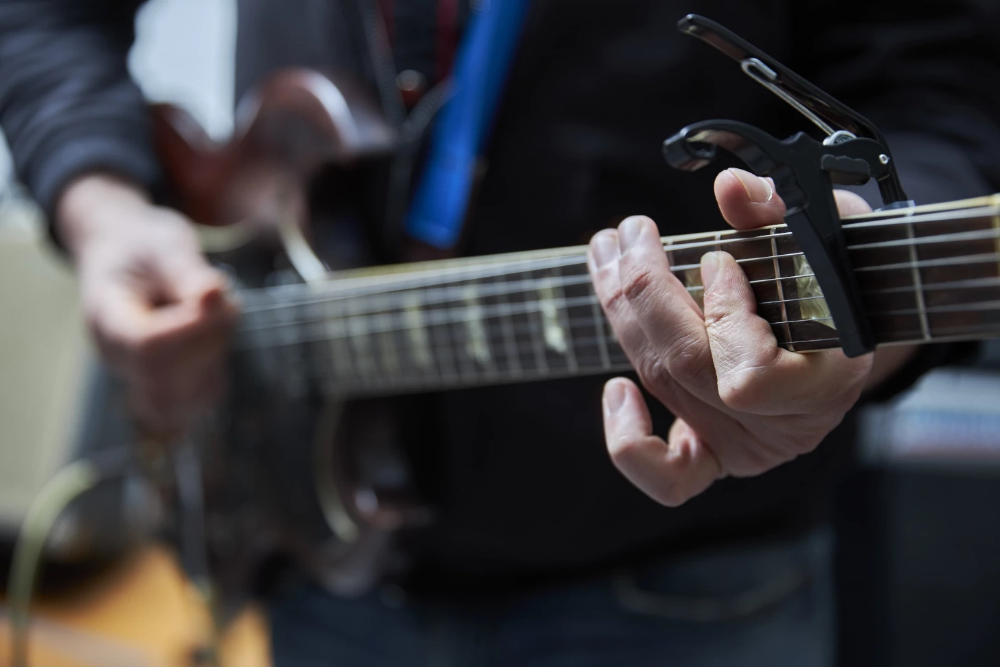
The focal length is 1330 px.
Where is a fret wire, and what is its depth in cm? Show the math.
Pixel: (918, 284)
Edges: (909, 224), (926, 339)
Apparent size = √((926 - 909)² + (339 - 224)²) = 116 px
Actual size ≈ 4.3 cm
Depth = focal length · actual size / apparent size = 1330 · 4.3 / 116 = 49.3 cm
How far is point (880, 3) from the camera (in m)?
0.726
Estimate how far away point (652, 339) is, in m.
0.547
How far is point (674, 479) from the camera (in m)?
0.563
